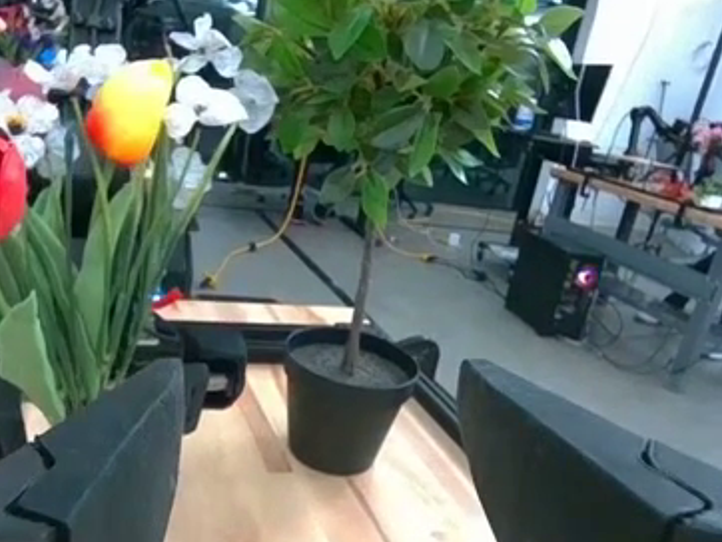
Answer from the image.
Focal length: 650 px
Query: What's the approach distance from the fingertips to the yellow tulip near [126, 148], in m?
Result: 0.185
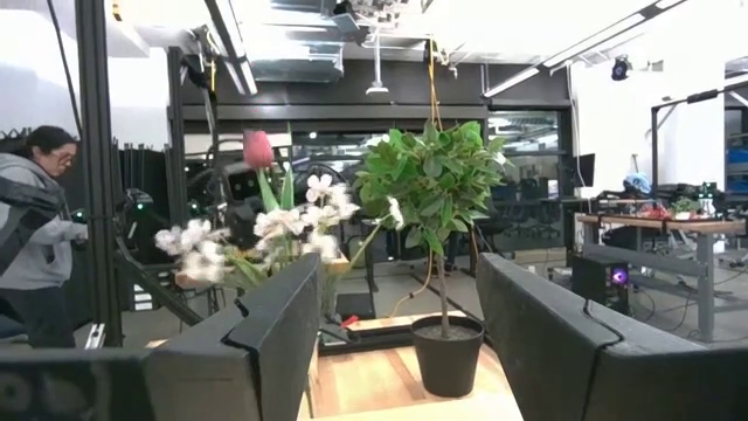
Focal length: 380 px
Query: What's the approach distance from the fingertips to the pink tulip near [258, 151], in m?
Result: 0.367
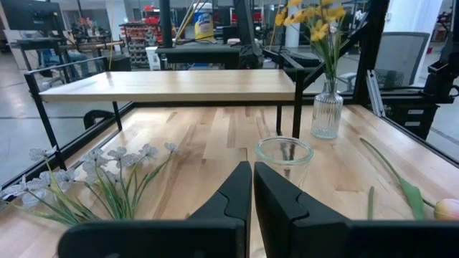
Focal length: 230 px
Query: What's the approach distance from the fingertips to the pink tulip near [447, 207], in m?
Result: 0.155
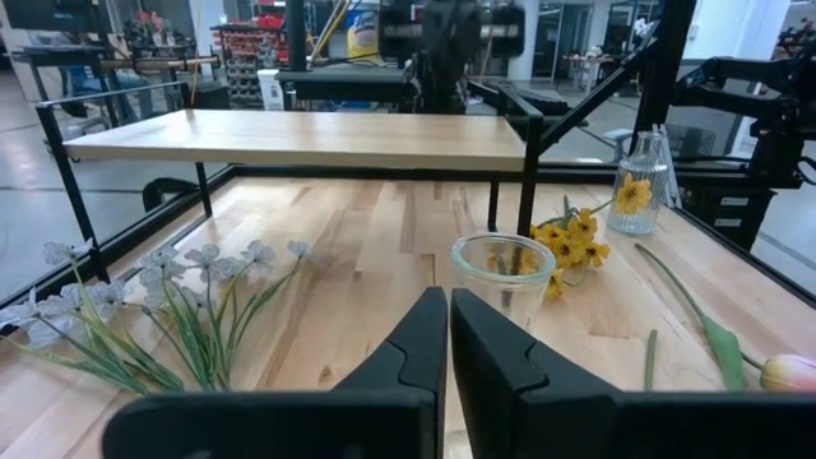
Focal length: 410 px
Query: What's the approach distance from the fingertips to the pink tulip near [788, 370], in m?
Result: 0.140
